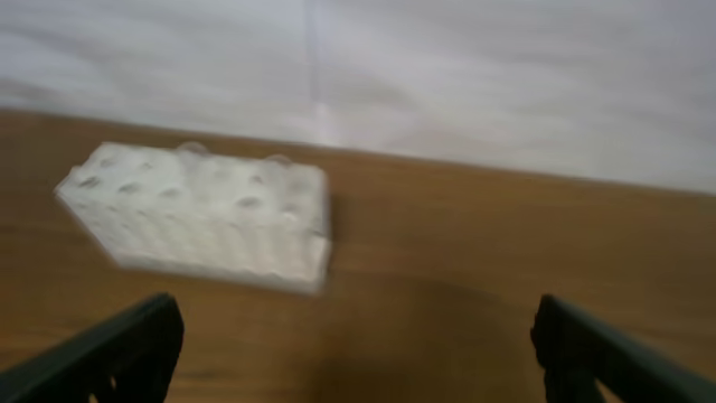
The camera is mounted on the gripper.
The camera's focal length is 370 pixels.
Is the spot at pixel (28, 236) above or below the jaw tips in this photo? Above.
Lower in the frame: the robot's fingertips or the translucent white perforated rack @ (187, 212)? The robot's fingertips.
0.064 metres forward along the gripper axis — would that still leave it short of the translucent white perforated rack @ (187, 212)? Yes.
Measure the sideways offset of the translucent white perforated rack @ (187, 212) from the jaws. 12.8 centimetres to the left.
